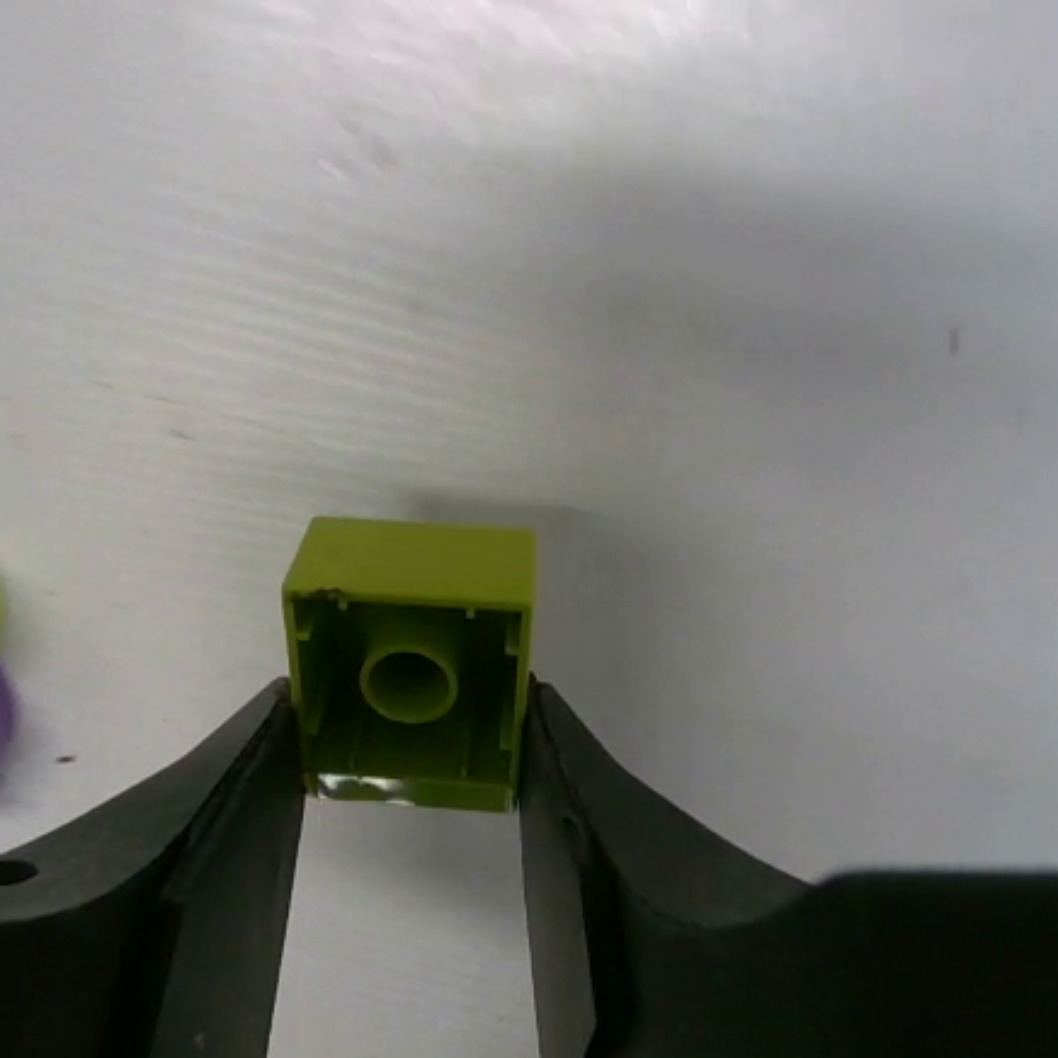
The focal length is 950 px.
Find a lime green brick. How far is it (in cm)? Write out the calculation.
Pixel: (408, 612)
Edge pixels: (397, 799), (413, 523)
Apparent size = √((413 − 397)² + (799 − 523)²) = 276 px
True size ≈ 4.2 cm
Depth = focal length × true size ÷ apparent size = 950 × 4.2 ÷ 276 = 14.5 cm
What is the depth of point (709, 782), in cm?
18.2
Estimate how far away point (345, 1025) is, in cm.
22.3
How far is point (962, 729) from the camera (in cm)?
17.0
